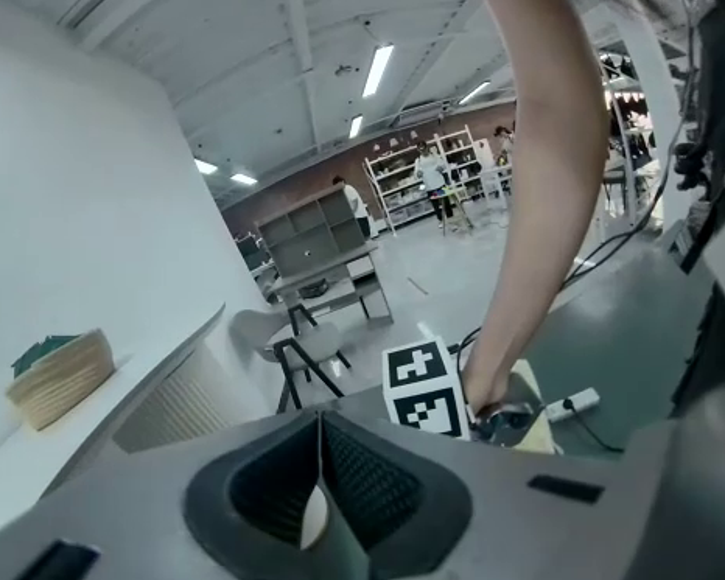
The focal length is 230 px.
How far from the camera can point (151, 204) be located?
0.880m

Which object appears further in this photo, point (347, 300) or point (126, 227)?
point (347, 300)

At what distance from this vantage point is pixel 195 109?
1.806 m

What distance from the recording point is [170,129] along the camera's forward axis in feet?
4.011

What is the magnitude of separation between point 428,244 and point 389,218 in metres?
1.470

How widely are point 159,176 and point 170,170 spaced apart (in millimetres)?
172

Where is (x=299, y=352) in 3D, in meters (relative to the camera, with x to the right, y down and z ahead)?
(-0.321, 0.328, 1.157)

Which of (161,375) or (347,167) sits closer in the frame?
(161,375)

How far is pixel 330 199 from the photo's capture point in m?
2.050

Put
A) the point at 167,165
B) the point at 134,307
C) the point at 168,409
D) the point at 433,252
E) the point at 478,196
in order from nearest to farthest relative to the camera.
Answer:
the point at 168,409 → the point at 134,307 → the point at 167,165 → the point at 433,252 → the point at 478,196

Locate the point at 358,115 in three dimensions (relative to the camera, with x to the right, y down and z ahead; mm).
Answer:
(50, -3179, 3725)

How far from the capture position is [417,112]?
4.703m

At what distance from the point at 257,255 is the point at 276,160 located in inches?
89.39

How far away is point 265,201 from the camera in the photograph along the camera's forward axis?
15.131 feet

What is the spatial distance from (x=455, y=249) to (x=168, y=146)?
348.3cm

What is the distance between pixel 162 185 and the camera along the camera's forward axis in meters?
1.003

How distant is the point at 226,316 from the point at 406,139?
17.529 ft

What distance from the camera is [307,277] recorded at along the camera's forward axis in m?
1.970

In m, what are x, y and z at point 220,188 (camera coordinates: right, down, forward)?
(-2.886, -2.165, 4.040)

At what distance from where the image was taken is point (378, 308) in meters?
2.311

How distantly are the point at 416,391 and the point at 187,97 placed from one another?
308.1 centimetres

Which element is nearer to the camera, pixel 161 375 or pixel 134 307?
pixel 161 375

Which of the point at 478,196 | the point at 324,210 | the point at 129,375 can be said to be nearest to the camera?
the point at 129,375
